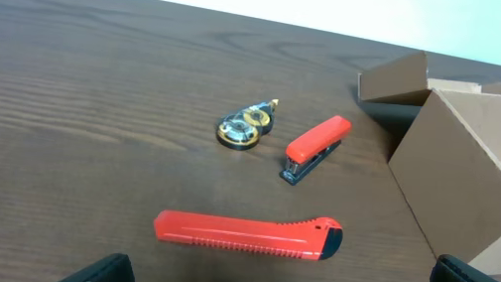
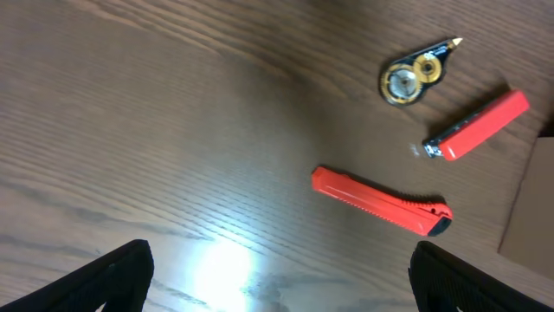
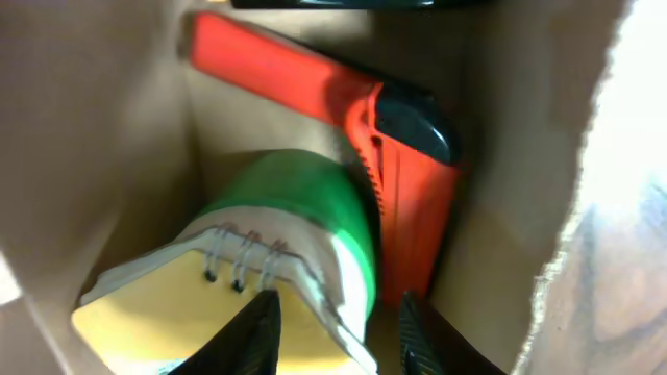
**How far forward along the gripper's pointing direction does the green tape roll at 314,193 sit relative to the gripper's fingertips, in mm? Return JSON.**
{"result_mm": 52}

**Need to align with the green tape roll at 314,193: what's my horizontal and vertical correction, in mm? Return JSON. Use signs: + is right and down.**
{"right_mm": -8, "down_mm": -9}

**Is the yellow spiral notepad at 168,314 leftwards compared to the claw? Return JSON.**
{"result": true}

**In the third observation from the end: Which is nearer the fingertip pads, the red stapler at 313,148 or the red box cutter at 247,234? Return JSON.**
{"result": "red box cutter"}

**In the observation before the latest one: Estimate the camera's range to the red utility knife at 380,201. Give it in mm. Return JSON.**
{"result_mm": 282}

